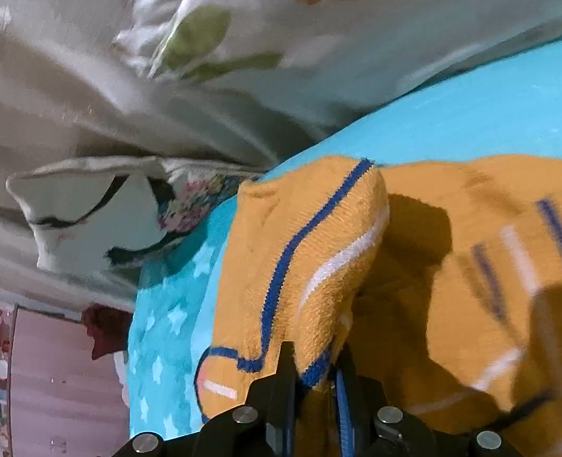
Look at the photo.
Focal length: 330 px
Please determine whether the spot at 98,402 is closer to the camera than the spot at 113,156. Reply YES or NO. NO
distance from camera to the spot at 134,158? Use a full sentence. The distance from the camera to the spot at 134,158 comes out to 0.36 m.
What is the distance between the camera and the spot at 336,82? Use a full sentence. From the viewpoint of this photo, the spot at 336,82 is 0.22 m away.
Please give distance of the spot at 228,221 from the spot at 98,402. Use a full sentence. In the real scene, the spot at 228,221 and the spot at 98,402 are separated by 1.85 m, point to point.
